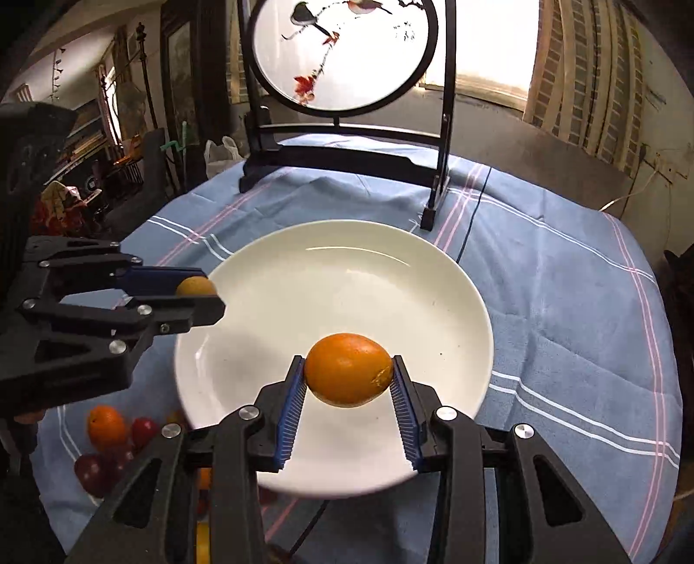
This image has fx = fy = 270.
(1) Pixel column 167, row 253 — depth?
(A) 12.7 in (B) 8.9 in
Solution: (A) 12.7 in
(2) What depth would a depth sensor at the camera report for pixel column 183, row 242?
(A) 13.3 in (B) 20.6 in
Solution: (A) 13.3 in
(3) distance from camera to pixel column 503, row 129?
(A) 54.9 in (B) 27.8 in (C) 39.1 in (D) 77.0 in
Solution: (B) 27.8 in
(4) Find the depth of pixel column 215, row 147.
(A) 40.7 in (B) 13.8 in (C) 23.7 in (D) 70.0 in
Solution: (A) 40.7 in
